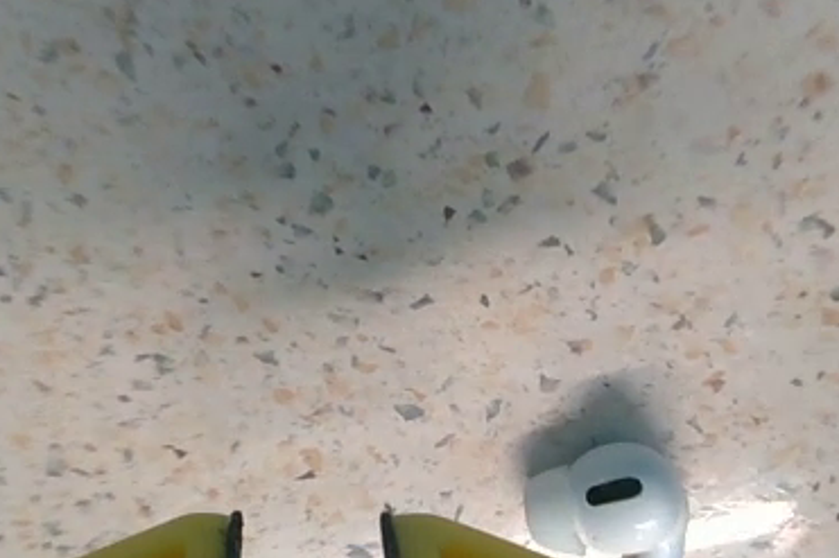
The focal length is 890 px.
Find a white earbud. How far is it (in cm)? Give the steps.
Location: (616, 504)
Endpoints: (595, 549), (639, 445)
Span in the image = √((639 − 595)² + (549 − 445)²) = 113 px
Physical span ≈ 1.6 cm
Depth = focal length × physical span ÷ span in the image = 890 × 1.6 ÷ 113 = 12.6 cm
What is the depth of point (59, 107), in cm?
13.6
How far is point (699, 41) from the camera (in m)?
0.120
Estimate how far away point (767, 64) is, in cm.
11.9
